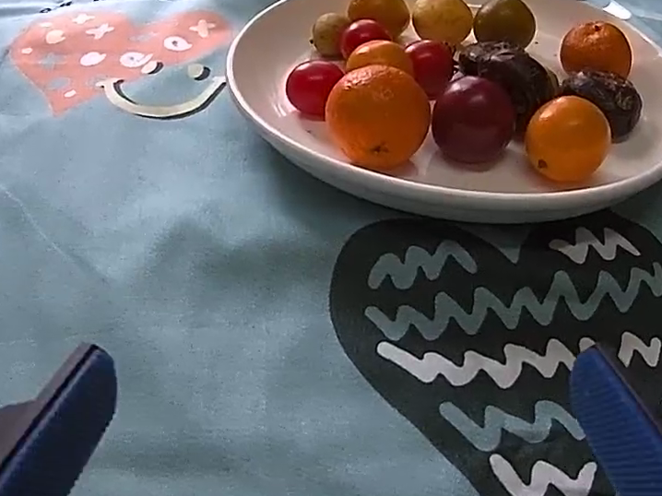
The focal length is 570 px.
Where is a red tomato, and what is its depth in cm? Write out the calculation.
Location: (307, 85)
Endpoints: (298, 110), (323, 60)
Span in the image = √((323 - 298)² + (110 - 60)²) = 56 px
Physical span ≈ 2.9 cm
Distance from the camera = focal length · physical span / span in the image = 570 · 2.9 / 56 = 29.5 cm
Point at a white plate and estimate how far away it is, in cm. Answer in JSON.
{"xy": [471, 197], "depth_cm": 19.8}
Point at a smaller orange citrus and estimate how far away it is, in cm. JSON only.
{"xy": [595, 43], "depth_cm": 29.9}
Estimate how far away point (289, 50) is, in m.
0.333
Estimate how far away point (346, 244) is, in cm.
21.9
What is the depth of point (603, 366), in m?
0.100
